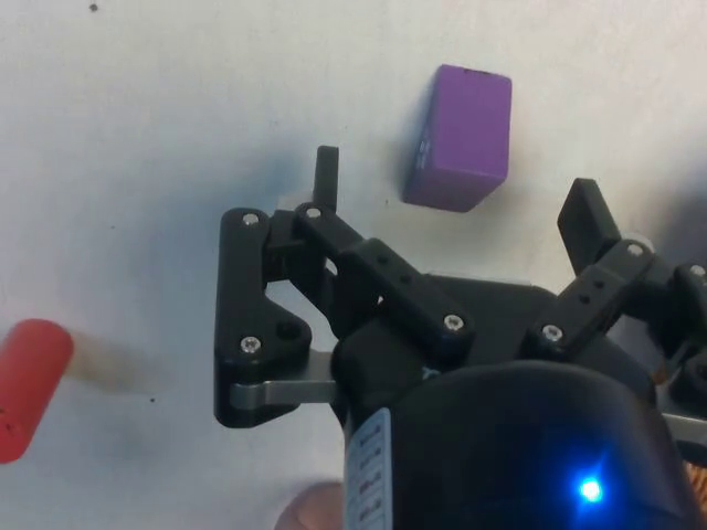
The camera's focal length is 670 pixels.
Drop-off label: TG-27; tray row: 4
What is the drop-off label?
It's TG-27.
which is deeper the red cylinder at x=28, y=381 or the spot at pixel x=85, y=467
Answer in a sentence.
Of the red cylinder at x=28, y=381 and the spot at pixel x=85, y=467, the more distant from the viewpoint is the spot at pixel x=85, y=467.
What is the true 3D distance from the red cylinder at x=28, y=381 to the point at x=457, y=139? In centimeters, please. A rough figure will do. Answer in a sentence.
The segment joining the red cylinder at x=28, y=381 and the point at x=457, y=139 has a length of 20 cm.
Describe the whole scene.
A black robot gripper with open fingers reaches over a pale, whitish surface, with a blue light glowing on its body. A purple block lies ahead of the fingers, and a red cylinder sits at the left edge. Part of a rounded brownish object shows at the bottom, beside the gripper.
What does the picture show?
It shows an open black robot gripper above a pale surface with a purple block and a red cylinder on it.
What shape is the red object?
It is a cylinder.
